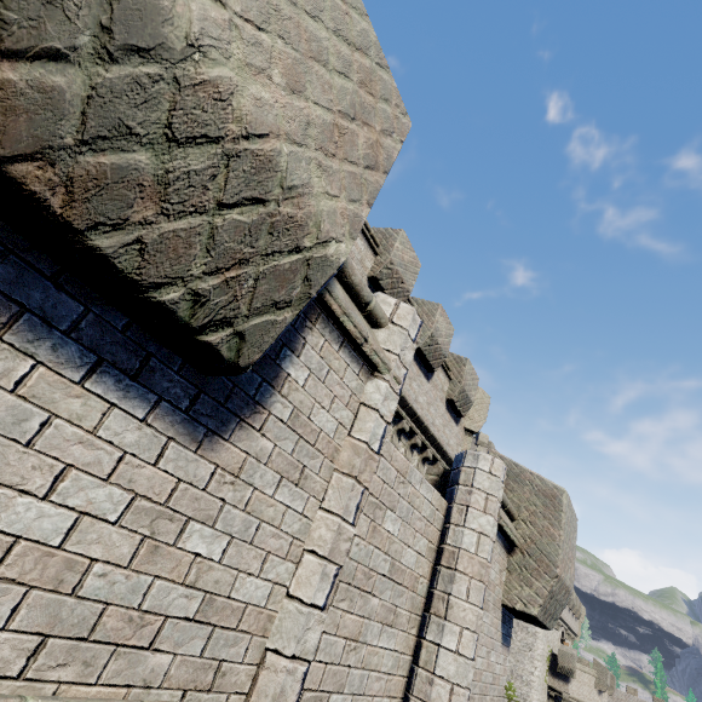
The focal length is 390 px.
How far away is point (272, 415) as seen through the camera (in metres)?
2.06

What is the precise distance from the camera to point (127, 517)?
1457 millimetres

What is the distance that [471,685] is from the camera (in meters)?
3.93

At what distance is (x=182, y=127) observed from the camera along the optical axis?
123cm

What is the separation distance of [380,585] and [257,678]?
1990mm

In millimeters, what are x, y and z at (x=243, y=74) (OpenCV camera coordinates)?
(-361, -927, 1324)

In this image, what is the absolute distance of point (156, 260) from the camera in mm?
1275

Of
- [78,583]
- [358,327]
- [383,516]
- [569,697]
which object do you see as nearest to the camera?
[78,583]

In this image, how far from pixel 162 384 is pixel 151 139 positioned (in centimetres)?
90

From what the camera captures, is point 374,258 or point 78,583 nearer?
point 78,583

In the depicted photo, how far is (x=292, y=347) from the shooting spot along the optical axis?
219 centimetres

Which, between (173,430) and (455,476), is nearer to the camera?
(173,430)

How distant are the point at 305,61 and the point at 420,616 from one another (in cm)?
501

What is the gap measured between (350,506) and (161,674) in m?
1.23

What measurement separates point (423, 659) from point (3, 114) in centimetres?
507

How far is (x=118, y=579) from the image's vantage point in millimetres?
1419

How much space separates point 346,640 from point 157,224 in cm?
351

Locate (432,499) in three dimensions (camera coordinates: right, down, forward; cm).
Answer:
(97, 177, 458)

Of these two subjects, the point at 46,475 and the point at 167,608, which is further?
the point at 167,608

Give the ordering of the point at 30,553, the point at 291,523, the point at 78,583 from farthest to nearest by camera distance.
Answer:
the point at 291,523
the point at 78,583
the point at 30,553

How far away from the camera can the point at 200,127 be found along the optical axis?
126 cm

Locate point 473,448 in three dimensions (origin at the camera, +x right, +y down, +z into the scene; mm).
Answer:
(16748, 13391, 52848)

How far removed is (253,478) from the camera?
1939mm
